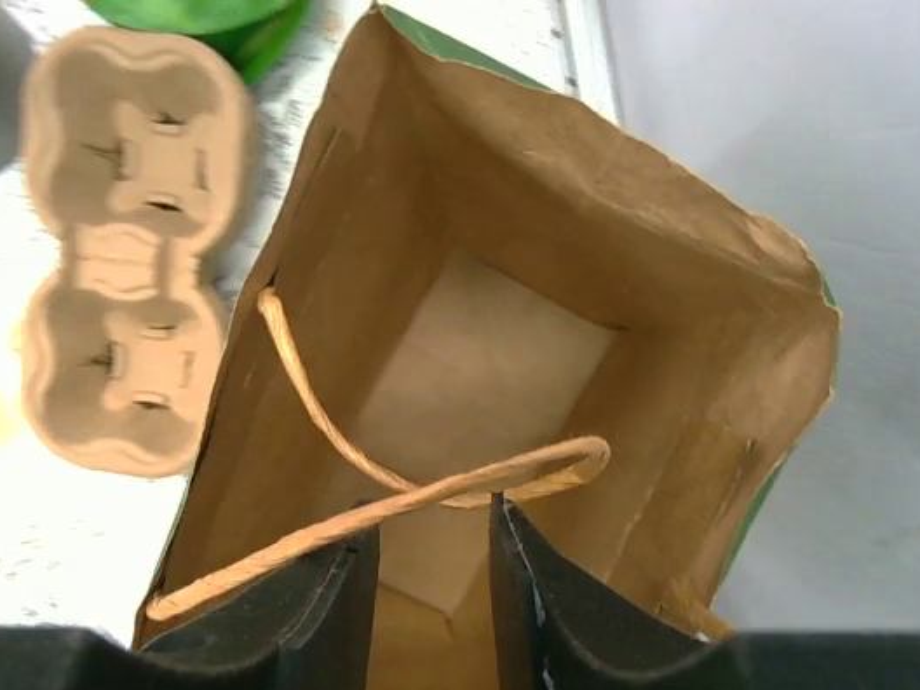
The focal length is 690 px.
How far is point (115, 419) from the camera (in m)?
0.372
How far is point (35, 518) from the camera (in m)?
0.415
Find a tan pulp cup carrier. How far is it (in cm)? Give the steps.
Location: (138, 135)
Edges: (99, 467), (148, 34)
Size in the image = sqrt((148 - 99)^2 + (467 - 34)^2) = 436 px
Actual size ≈ 21.1 cm
Depth = focal length * actual size / size in the image = 690 * 21.1 / 436 = 33.4 cm
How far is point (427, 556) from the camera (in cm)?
41.7
